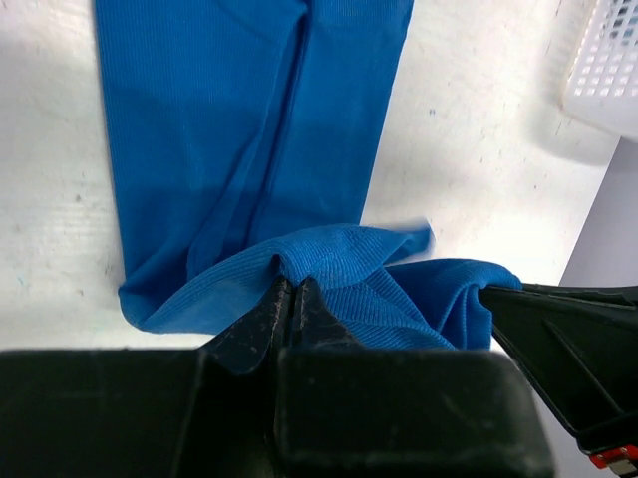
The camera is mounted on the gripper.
How far away from the viewer does the point at (81, 345) sit, in mm? 232
Compared with the point at (487, 126), is the point at (537, 203) closer to the camera? (Y/N) N
Report the depth value at the point at (555, 59). Give it in mm. 397
Tell me the distance from the viewpoint to the point at (614, 104). Give it in mm. 374
